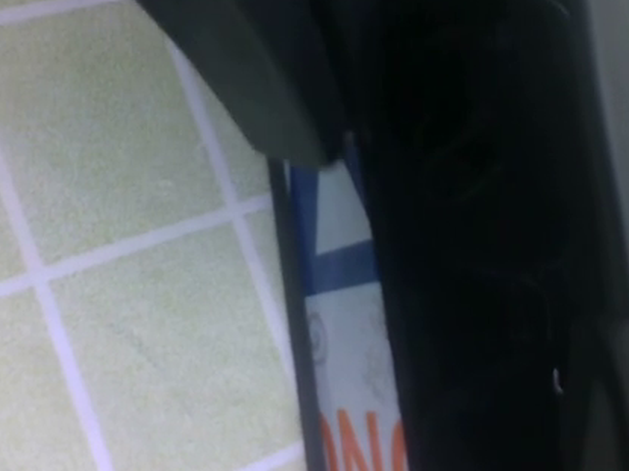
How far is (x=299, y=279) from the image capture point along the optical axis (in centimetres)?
18.4

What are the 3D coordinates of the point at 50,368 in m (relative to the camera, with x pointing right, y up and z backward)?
(-0.049, -0.025, -0.173)

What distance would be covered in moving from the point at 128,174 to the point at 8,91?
1.08 inches

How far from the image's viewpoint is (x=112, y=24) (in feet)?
0.596

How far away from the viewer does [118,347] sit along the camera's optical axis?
0.585ft

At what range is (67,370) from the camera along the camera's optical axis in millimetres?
174

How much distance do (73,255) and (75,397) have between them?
0.027 metres

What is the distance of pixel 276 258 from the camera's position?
188 mm

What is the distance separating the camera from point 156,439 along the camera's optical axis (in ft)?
0.585

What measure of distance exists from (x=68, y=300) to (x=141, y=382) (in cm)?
2.1

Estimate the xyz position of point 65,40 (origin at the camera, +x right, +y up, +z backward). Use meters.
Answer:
(-0.048, 0.038, -0.178)

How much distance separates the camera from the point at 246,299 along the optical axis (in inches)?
7.40

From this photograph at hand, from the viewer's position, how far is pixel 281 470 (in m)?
0.187

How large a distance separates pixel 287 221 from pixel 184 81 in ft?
0.116
